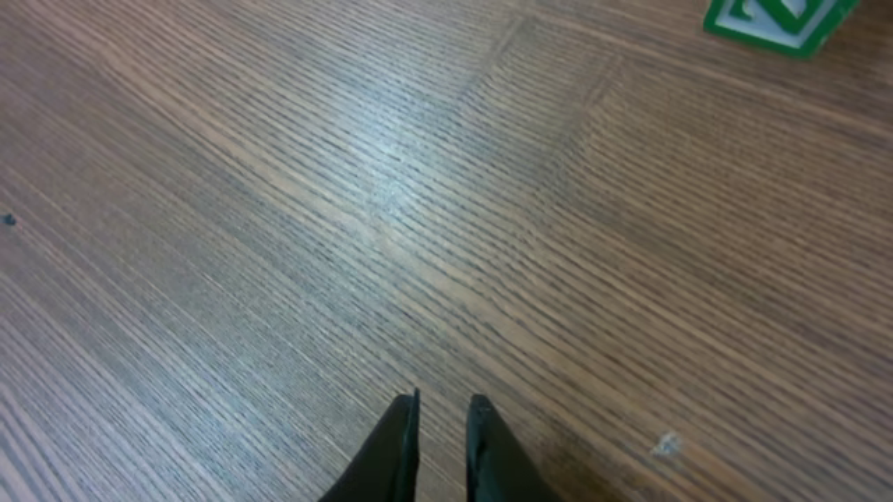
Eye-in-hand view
Check whether the green-faced cube at column 789, row 27 sits less than 10 cm away from the jaw tips.
A: Yes
B: No
B
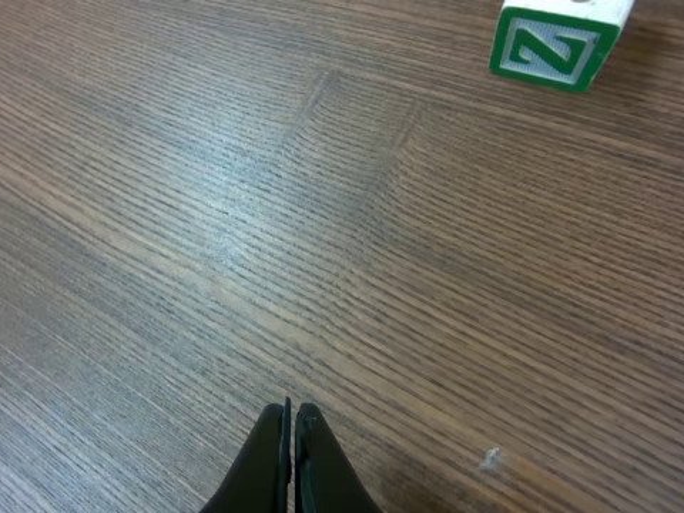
Check whether the green-marked cube at column 557, row 34 sits less than 5 cm away from the jaw tips.
A: Yes
B: No
B
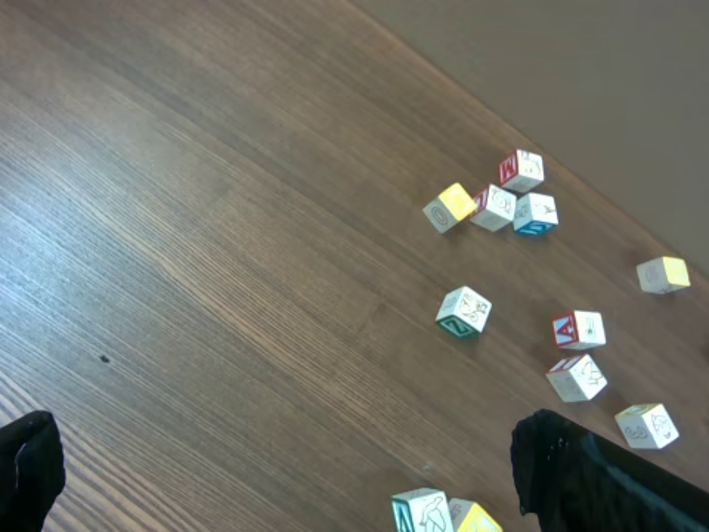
Check whether the green-faced cube at column 467, row 308 sits less than 20 cm away from the jaw tips.
A: Yes
B: No
B
